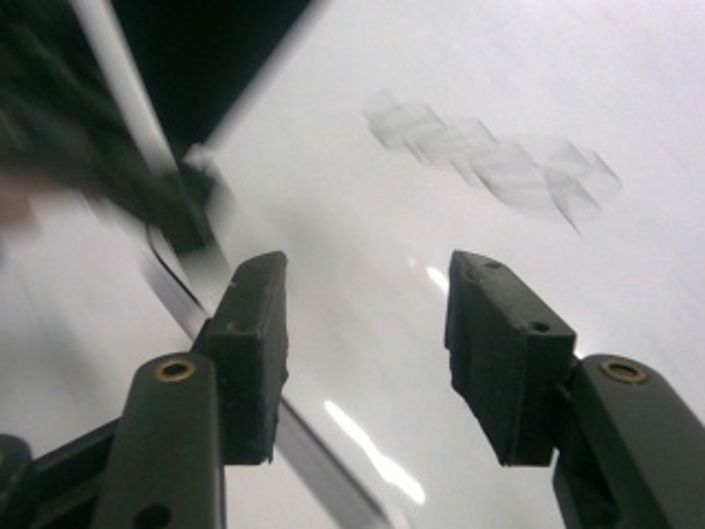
Measure the straight-line distance from the surface at (128, 314) to the blurred scribble at (501, 155). Round it. approx. 27 cm
Checking: how far is the surface at (382, 122) from my camera right now? Round it. approx. 29 cm
How far off is the blurred scribble at (501, 155) from whoever took this picture? Round it. approx. 25 cm
is the surface at (668, 289) more distant from the lens than the surface at (430, 131)
Return a boolean. false
Q: distance between the surface at (382, 122) and the surface at (501, 223)? Round it. approx. 10 cm
Report the point-to-point distance between the surface at (668, 289) and the surface at (540, 115). Round it. approx. 10 cm
